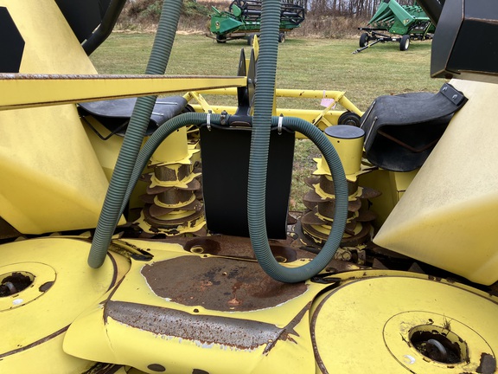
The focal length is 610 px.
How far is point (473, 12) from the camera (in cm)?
150.6
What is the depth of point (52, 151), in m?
2.302
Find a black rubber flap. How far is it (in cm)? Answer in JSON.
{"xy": [235, 180], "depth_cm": 242.6}
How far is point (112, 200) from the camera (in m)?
2.058
